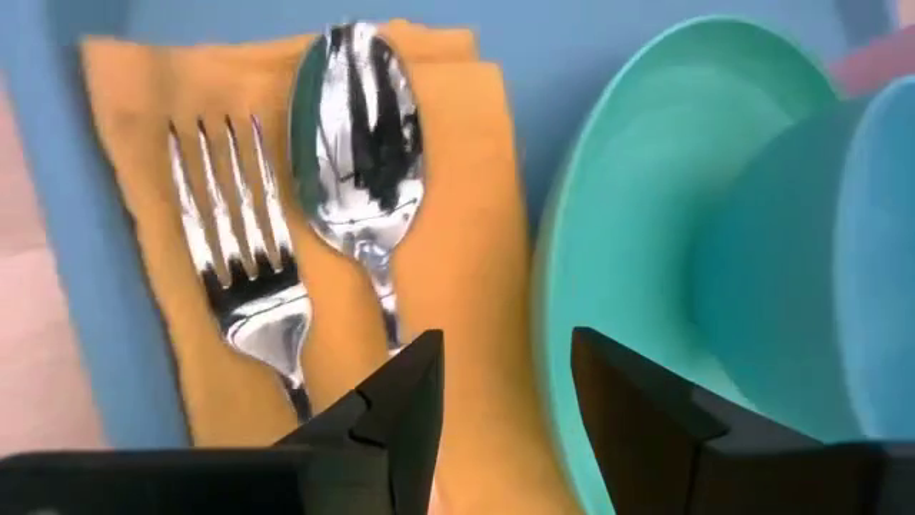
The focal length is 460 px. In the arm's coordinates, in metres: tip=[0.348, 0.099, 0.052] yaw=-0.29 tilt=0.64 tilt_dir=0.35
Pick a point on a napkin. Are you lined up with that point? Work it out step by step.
Napkin: pixel (462, 255)
Spot straight below the gripper: (419, 324)
Gap right in the image ≈ 0.015 m
Gap up in the image ≈ 0.022 m
Image right, in the arm's axes = (cos(yaw), sin(yaw)) = (cos(-0.29), sin(-0.29)) = (0.958, -0.286)
Image up, in the arm's axes = (-sin(yaw), cos(yaw)) = (0.286, 0.958)
Move = gap right × image right + gap up × image up = 0.015 × (0.958, -0.286) + 0.022 × (0.286, 0.958) = (0.021, 0.017) m
Target = tip + move = (0.348, 0.099) + (0.021, 0.017) = (0.369, 0.116) m
Length of the move = √(0.021² + 0.017²) = 0.027 m
Lined up (within 0.02 m)? 0.027 ≥ 0.02, so no
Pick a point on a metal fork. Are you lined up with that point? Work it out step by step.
Metal fork: pixel (259, 299)
Spot straight below the gripper: (419, 324)
Gap right in the image ≈ -0.048 m
Gap up in the image ≈ 0.010 m
Image right, in the arm's axes = (cos(yaw), sin(yaw)) = (cos(-0.29), sin(-0.29)) = (0.958, -0.286)
Image up, in the arm's axes = (-sin(yaw), cos(yaw)) = (0.286, 0.958)
Move = gap right × image right + gap up × image up = -0.048 × (0.958, -0.286) + 0.010 × (0.286, 0.958) = (-0.043, 0.023) m
Target = tip + move = (0.348, 0.099) + (-0.043, 0.023) = (0.305, 0.122) m
Length of the move = √((-0.043)² + 0.023²) = 0.049 m
Lined up (within 0.02 m)? 0.049 ≥ 0.02, so no
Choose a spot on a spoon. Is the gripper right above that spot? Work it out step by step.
Spoon: pixel (353, 116)
Spot straight below the gripper: (419, 324)
Gap right in the image ≈ -0.024 m
Gap up in the image ≈ 0.061 m
Image right, in the arm's axes = (cos(yaw), sin(yaw)) = (cos(-0.29), sin(-0.29)) = (0.958, -0.286)
Image up, in the arm's axes = (-sin(yaw), cos(yaw)) = (0.286, 0.958)
Move = gap right × image right + gap up × image up = -0.024 × (0.958, -0.286) + 0.061 × (0.286, 0.958) = (-0.006, 0.065) m
Target = tip + move = (0.348, 0.099) + (-0.006, 0.065) = (0.342, 0.164) m
Length of the move = √((-0.006)² + 0.065²) = 0.065 m
Lined up (within 0.02 m)? 0.065 ≥ 0.02, so no
